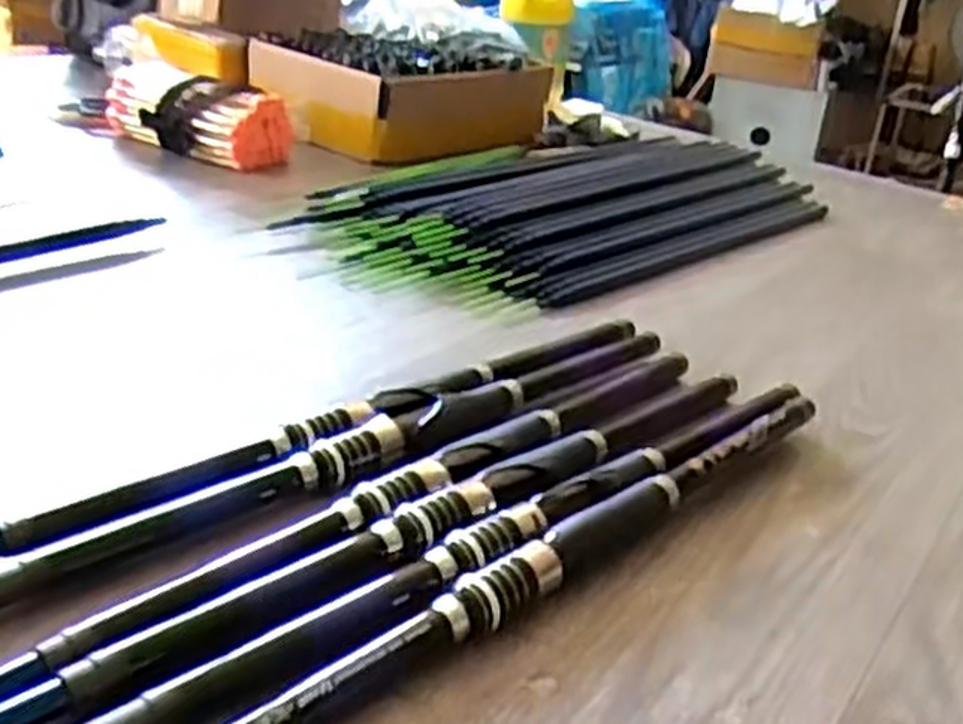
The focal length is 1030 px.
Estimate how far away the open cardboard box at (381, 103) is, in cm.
145.3
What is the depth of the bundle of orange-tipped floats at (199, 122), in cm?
126.4
